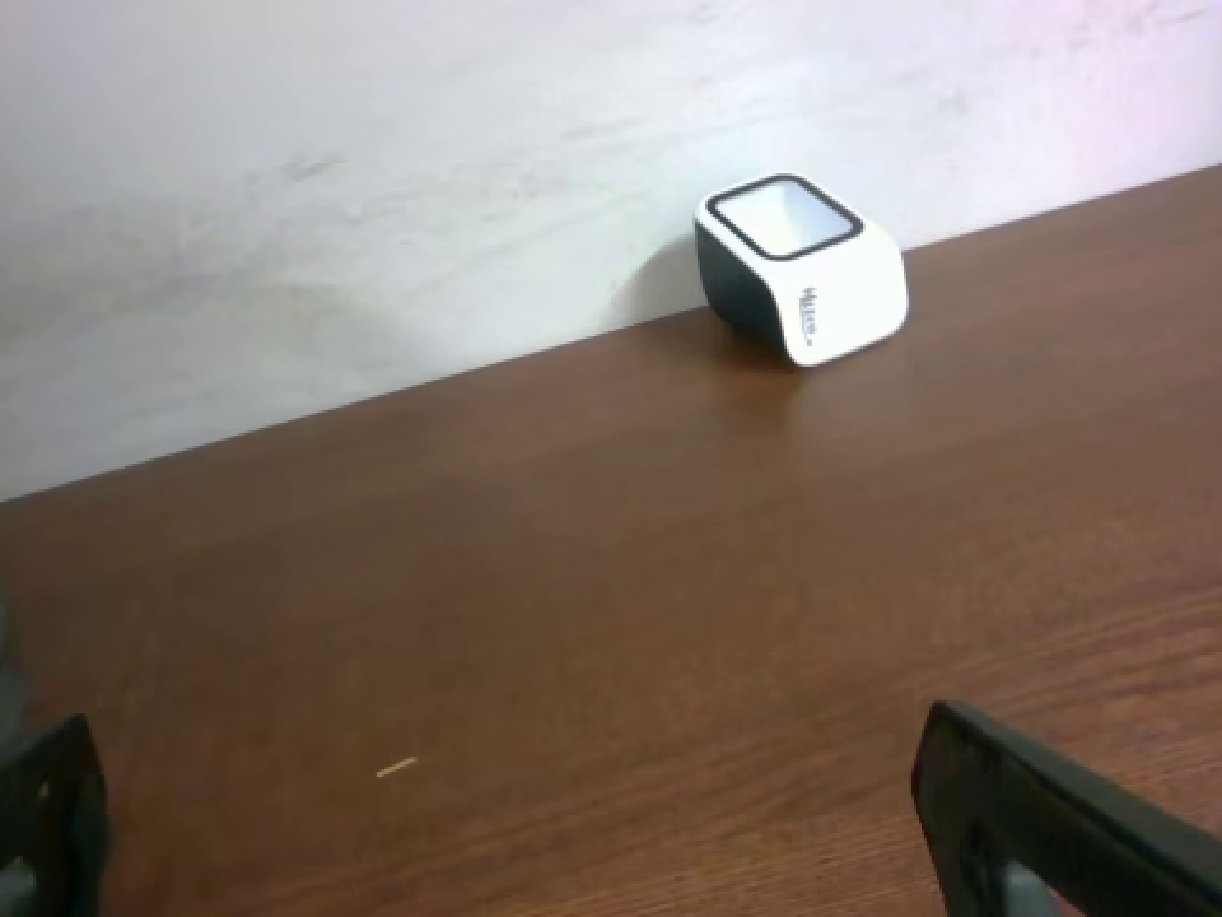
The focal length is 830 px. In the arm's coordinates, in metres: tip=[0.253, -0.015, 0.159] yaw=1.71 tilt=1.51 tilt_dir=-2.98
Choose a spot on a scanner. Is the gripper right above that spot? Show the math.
Scanner: pixel (800, 271)
Where the gripper would land: below the image
Error right in the image ~ 0.144 m
Error up in the image ~ 0.408 m
Image right, in the arm's axes = (cos(yaw), sin(yaw)) = (cos(1.71), sin(1.71)) = (-0.139, 0.990)
Image up, in the arm's axes = (-sin(yaw), cos(yaw)) = (-0.990, -0.139)
Move = error right * image right + error up * image up = 0.144 * (-0.139, 0.990) + 0.408 * (-0.990, -0.139) = (-0.424, 0.086) m
Goal = tip + move = (0.253, -0.015) + (-0.424, 0.086) = (-0.171, 0.071) m
Length of the move = sqrt((-0.424)**2 + 0.086**2) = 0.433 m
Lined up (within 0.02 m)? 0.433 >= 0.02, so no
